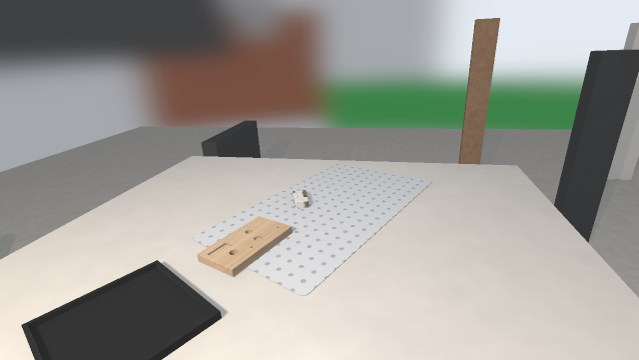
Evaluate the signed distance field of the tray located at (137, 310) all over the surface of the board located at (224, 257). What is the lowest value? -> 56 mm
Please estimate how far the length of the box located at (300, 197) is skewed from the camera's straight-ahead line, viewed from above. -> 7 degrees
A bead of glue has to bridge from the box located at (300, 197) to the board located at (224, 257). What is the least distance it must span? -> 98 mm
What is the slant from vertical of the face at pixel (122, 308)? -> 90 degrees
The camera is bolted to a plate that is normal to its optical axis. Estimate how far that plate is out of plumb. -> 22 degrees
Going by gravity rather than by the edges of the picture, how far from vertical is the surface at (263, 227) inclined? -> 90 degrees
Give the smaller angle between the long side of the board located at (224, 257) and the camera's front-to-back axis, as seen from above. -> 34 degrees
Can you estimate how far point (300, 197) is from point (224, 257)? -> 288 mm
